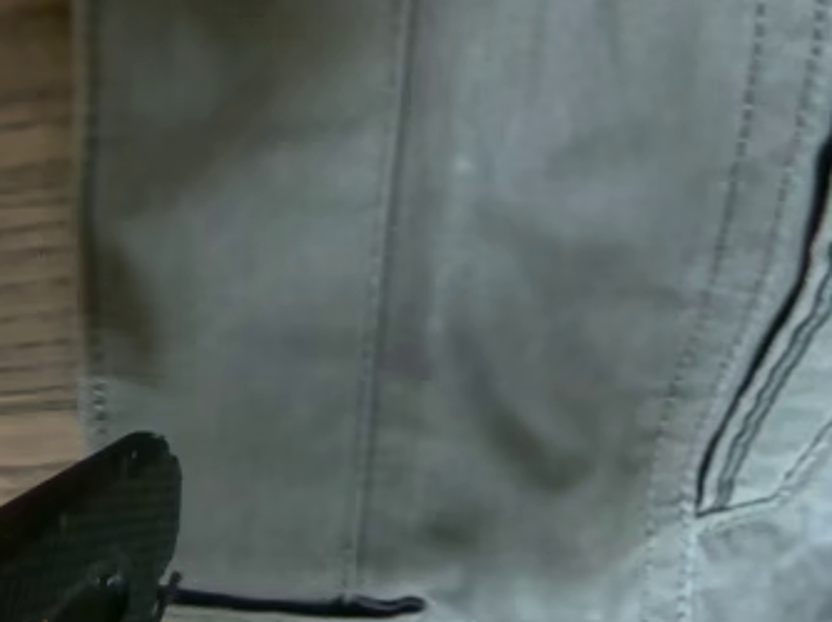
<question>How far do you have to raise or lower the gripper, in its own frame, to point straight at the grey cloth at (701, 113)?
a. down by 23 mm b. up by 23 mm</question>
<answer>b</answer>
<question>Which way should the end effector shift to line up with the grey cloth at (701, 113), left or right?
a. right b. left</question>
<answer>a</answer>
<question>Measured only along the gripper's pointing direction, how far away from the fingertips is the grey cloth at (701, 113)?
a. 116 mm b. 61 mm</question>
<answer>b</answer>
